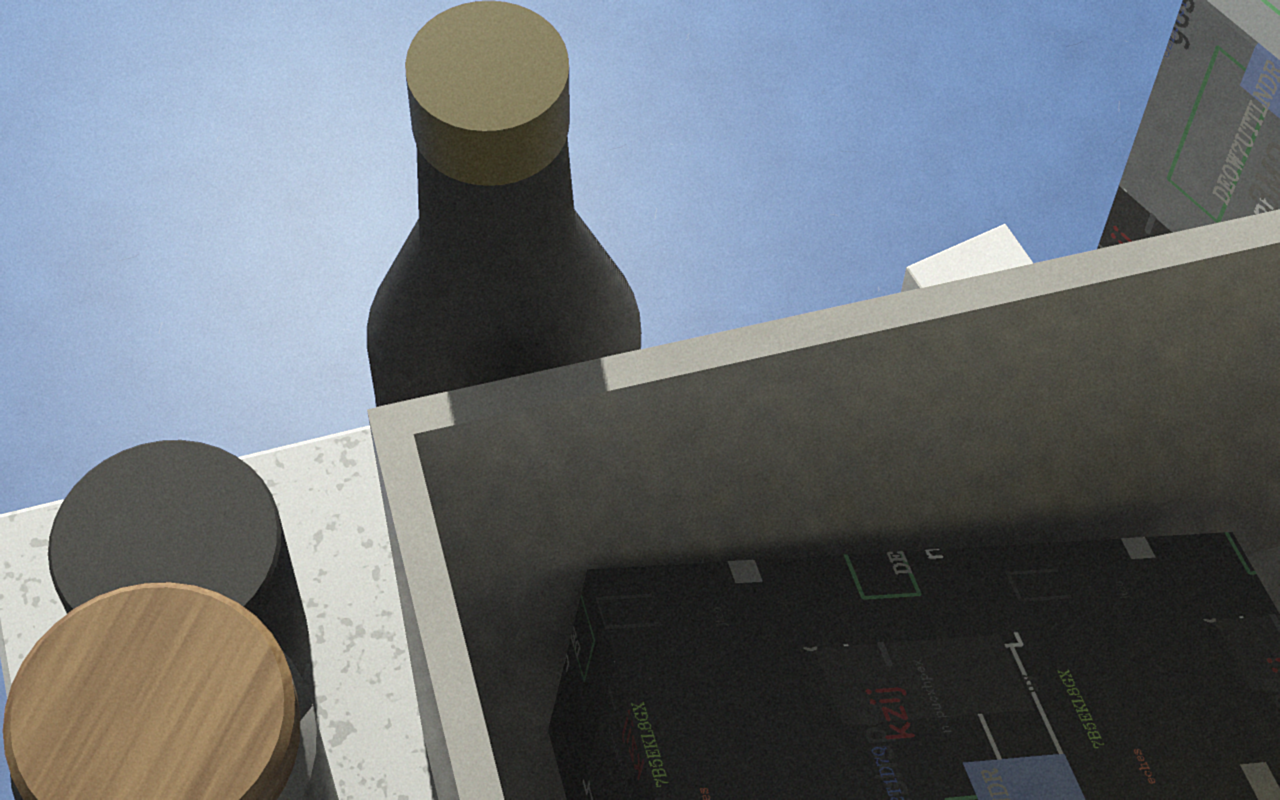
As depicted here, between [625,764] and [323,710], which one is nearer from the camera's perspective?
[625,764]

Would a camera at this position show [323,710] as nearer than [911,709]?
No

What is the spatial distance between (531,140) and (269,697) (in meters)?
0.134

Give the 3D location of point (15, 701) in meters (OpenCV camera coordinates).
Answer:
(-0.128, 0.062, 0.472)

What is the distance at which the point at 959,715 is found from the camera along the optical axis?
0.506 m

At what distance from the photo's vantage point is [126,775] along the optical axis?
18.27 inches

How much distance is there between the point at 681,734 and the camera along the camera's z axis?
0.488 meters

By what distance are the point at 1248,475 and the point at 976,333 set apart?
137 millimetres

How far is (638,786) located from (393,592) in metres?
0.152

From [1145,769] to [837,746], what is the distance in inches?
2.75

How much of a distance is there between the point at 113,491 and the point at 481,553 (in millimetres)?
110

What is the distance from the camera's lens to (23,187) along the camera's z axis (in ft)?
5.483

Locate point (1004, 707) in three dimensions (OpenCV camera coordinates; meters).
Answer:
(0.081, 0.068, 0.510)

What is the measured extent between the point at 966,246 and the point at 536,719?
17.8cm

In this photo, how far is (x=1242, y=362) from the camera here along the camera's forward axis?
52.1cm

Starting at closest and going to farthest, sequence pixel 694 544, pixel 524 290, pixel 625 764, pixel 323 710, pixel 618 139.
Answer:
1. pixel 524 290
2. pixel 625 764
3. pixel 694 544
4. pixel 323 710
5. pixel 618 139

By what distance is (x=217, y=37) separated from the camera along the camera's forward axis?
1.743 metres

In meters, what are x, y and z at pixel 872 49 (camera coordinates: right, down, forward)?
(0.177, -0.267, 1.749)

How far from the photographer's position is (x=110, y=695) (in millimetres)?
473

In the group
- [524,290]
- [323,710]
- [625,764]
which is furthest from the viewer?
[323,710]

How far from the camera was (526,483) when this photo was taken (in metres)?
0.480

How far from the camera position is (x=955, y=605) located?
1.742 ft
